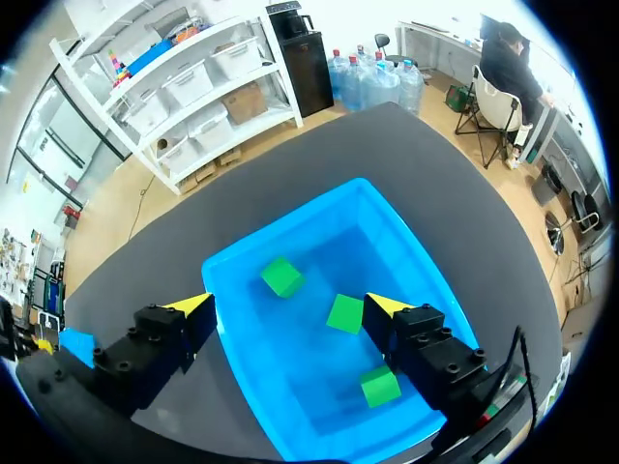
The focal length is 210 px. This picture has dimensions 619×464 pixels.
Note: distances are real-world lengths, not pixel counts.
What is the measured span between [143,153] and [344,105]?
5.024 feet

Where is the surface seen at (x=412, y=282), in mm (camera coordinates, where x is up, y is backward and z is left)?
(-50, -156, -101)

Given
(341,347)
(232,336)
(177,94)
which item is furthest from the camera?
(177,94)

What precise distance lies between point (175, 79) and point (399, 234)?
1279 mm

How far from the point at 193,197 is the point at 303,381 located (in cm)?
32.0

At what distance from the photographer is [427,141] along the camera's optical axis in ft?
0.855

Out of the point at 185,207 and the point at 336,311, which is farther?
the point at 185,207

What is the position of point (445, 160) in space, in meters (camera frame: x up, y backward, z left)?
(0.098, -0.237, -0.221)

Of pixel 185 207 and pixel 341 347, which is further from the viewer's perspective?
pixel 185 207

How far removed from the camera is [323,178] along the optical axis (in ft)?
0.896

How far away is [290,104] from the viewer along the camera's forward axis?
4.130ft

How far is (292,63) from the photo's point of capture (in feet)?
3.433

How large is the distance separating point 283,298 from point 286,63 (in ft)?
4.676

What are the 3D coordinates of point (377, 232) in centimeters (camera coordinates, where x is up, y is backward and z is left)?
(-0.6, -18.1, -7.4)

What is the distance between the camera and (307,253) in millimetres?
219

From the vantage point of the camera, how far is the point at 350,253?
0.687 ft

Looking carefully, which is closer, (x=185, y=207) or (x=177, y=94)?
(x=185, y=207)

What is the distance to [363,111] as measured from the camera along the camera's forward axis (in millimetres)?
325

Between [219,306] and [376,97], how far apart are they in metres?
1.417

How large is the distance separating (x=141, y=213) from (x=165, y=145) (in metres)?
0.804

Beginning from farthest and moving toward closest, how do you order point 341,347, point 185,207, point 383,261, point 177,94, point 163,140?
point 163,140 → point 177,94 → point 185,207 → point 383,261 → point 341,347

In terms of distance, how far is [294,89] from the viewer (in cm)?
122.8

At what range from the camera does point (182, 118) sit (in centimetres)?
95.3
